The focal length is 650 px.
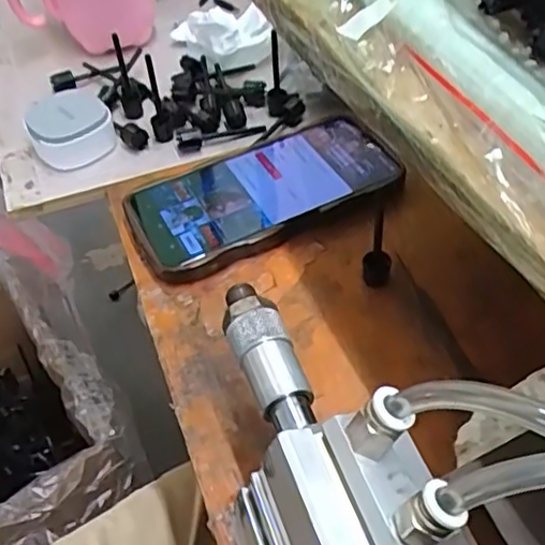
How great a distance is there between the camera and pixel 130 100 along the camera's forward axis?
18.91 inches

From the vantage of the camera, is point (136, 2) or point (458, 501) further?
point (136, 2)

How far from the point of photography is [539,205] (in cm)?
19.8

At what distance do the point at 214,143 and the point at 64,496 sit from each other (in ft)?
1.109

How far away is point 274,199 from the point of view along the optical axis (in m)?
0.396

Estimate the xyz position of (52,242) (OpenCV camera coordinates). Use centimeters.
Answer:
(-35.6, -4.7, 106.1)

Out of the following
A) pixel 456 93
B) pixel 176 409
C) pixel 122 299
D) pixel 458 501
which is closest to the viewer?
pixel 458 501

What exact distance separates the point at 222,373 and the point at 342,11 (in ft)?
0.591

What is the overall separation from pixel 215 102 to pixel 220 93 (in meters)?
0.011

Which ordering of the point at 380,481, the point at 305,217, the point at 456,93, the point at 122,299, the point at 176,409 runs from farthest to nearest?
the point at 122,299 > the point at 305,217 > the point at 176,409 > the point at 456,93 > the point at 380,481

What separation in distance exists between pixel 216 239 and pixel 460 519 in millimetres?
238

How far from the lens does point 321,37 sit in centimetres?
28.5

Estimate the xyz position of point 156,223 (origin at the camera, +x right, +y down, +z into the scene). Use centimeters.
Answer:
(-6.9, -2.9, 38.9)

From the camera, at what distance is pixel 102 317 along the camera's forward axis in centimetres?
129.2

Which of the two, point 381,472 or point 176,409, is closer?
point 381,472

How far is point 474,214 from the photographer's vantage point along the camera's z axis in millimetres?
214

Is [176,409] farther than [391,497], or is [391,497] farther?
[176,409]

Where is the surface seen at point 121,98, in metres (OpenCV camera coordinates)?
(-0.111, -0.128, 0.487)

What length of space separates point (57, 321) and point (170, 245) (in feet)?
1.634

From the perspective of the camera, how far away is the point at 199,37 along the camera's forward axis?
0.511 metres

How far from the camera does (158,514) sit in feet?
1.479

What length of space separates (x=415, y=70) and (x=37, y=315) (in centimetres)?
53.9

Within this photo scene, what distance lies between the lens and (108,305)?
4.225 ft
